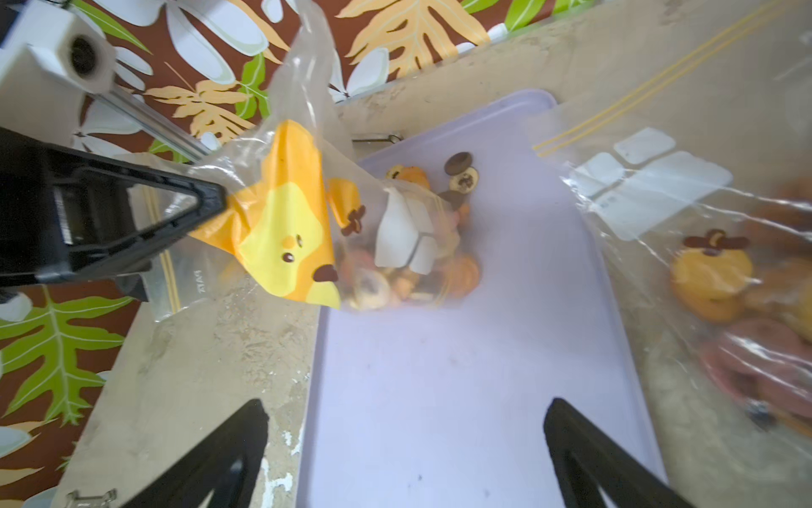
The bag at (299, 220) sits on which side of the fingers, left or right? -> left
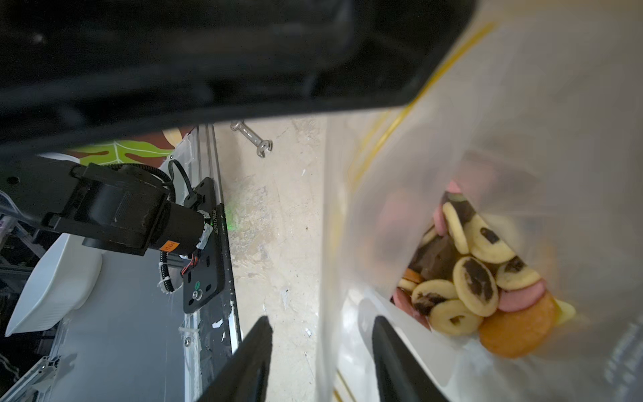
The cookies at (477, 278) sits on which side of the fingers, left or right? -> right
